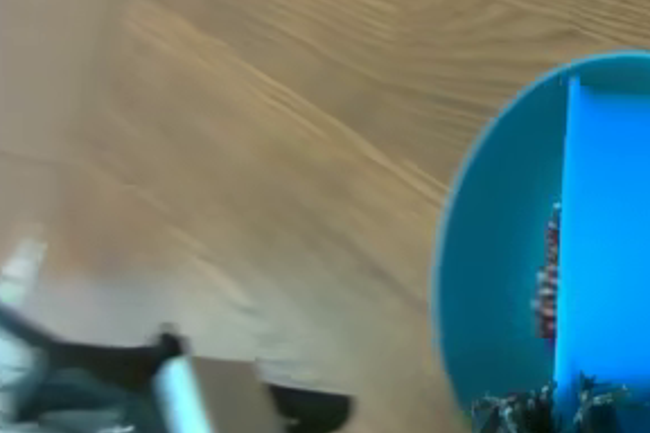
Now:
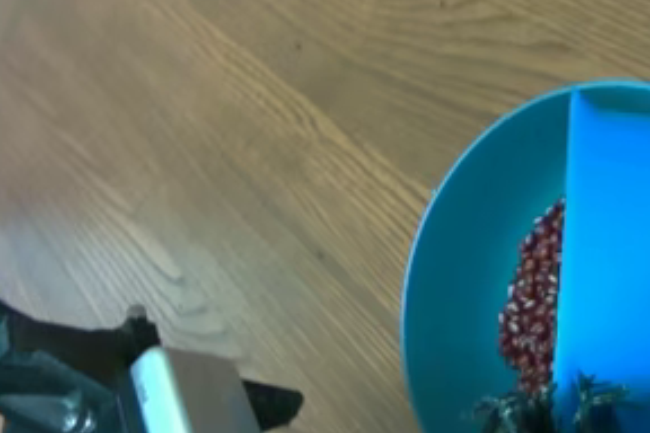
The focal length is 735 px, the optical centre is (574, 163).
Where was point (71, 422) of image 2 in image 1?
[115, 432]
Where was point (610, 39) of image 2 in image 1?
[616, 18]
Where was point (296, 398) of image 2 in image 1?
[343, 401]
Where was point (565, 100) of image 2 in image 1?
[564, 85]
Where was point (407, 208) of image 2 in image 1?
hidden
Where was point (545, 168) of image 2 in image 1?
[556, 151]
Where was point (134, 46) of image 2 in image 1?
[189, 99]
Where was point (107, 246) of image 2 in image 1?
[187, 289]
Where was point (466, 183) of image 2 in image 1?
[479, 176]
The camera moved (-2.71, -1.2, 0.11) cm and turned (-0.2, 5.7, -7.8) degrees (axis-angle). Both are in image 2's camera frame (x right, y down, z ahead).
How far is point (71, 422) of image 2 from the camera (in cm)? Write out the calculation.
Match in image 1: (115, 432)
Lens distortion: too large to triangulate
Depth: about 17.6 cm
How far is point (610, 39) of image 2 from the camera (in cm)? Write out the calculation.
Match in image 1: (616, 18)
Lens distortion: small
With the camera's turn undone = (616, 18) rotated by (0.2, -5.7, 7.8) degrees = (562, 18)
Shift in x = 562 - 610 = -48 px
Pixels from centre = 562 - 574 = -12 px
Depth = (focal length * move right - pixels from centre * move ahead) / shift = (735 * (-2.71) - (-12) * 0.11) / (-48) = (-1991.85 - (-1.32)) / (-48) = -1990.53 / (-48) = 41.5 cm
